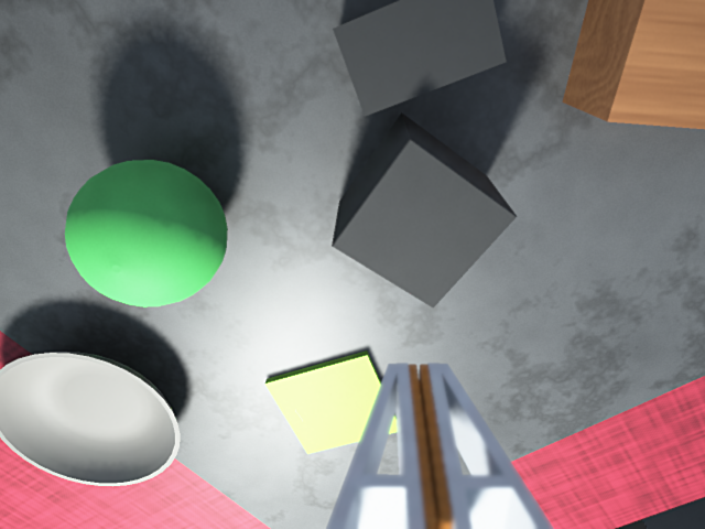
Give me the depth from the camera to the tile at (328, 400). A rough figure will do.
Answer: 300 millimeters
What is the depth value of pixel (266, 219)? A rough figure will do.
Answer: 246 millimeters
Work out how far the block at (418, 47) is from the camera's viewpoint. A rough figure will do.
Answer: 169 millimeters
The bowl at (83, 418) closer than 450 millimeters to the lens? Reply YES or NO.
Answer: YES
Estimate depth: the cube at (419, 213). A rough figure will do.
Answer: 183 millimeters
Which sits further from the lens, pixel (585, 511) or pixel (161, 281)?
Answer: pixel (585, 511)
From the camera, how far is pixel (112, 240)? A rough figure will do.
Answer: 182 millimeters
